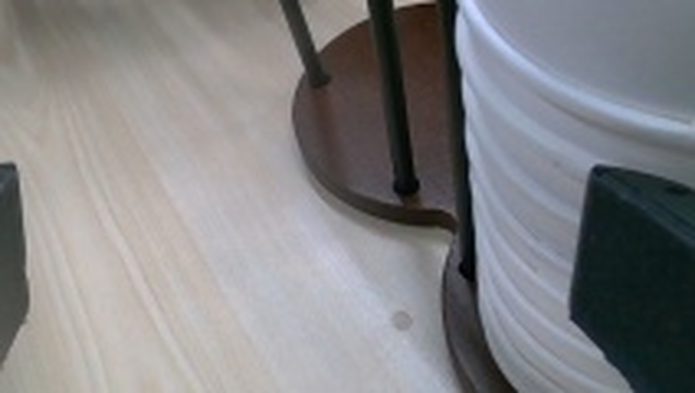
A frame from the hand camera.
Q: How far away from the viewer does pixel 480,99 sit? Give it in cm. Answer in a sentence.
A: The camera is separated from pixel 480,99 by 13.0 cm.
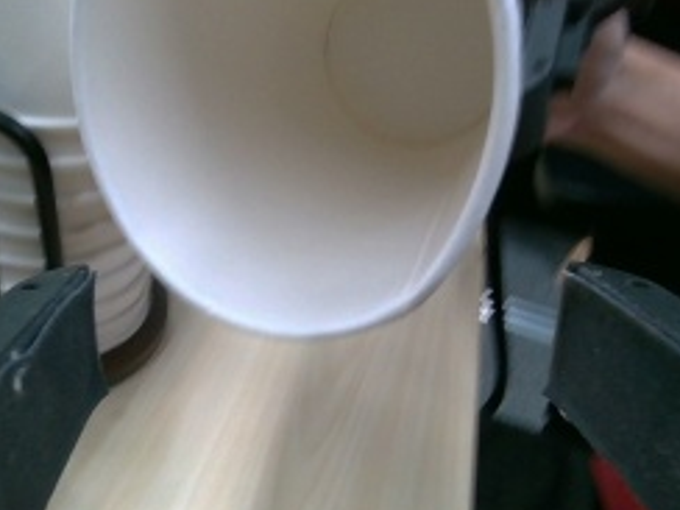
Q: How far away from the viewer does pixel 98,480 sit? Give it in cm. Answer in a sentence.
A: The camera is separated from pixel 98,480 by 22.0 cm.
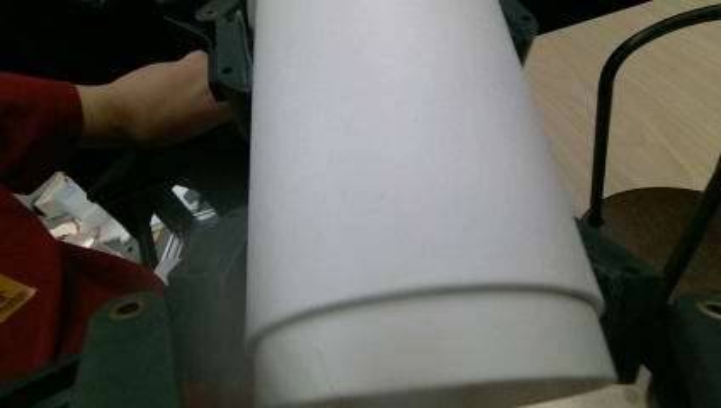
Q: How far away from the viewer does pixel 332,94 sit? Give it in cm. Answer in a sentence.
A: The camera is separated from pixel 332,94 by 6.3 cm.
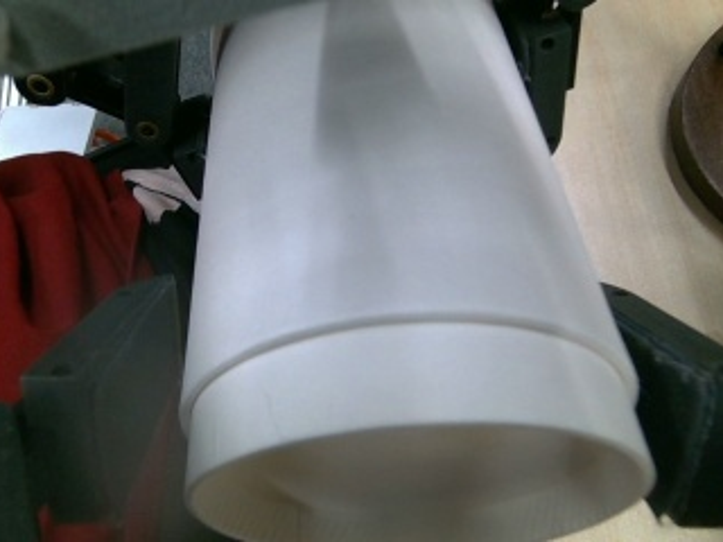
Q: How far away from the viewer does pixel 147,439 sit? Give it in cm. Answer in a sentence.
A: The camera is separated from pixel 147,439 by 7.6 cm.
